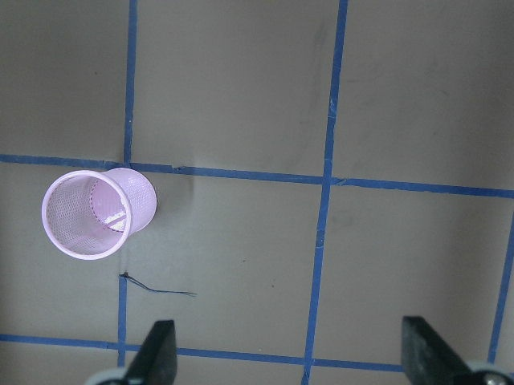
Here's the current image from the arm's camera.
lateral and vertical fingertip move to the cup ... left 21.3 cm, up 0.5 cm
TCP approach offset of the cup ... 30.0 cm
